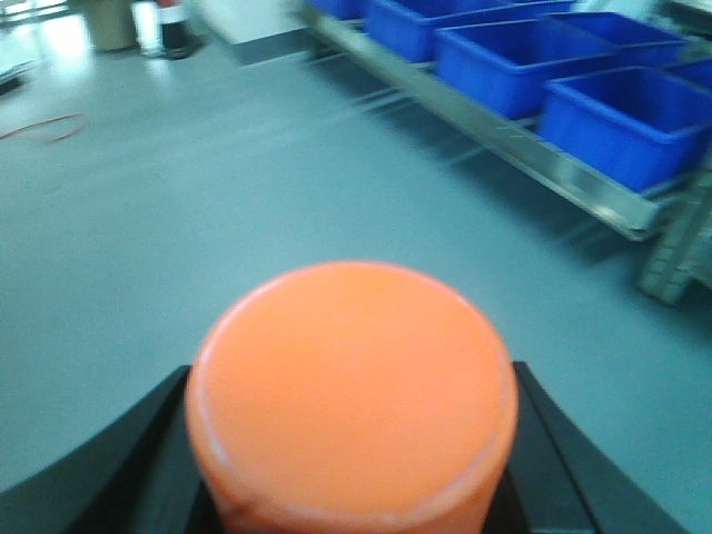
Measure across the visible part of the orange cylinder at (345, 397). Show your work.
Physical size ≈ 5.1 cm
Edges: (185, 397), (517, 397)
Apparent size = 517 - 185 = 332 px
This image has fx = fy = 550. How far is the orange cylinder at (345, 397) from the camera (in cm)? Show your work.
Depth = focal length · physical size / apparent size = 550 · 5.1 / 332 = 8.4 cm
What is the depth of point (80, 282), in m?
1.553
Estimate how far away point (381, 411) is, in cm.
8.1
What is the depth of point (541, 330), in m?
1.545
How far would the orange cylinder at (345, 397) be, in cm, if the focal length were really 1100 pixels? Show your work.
Depth = focal length · physical size / apparent size = 1100 · 5.1 / 332 = 16.9 cm
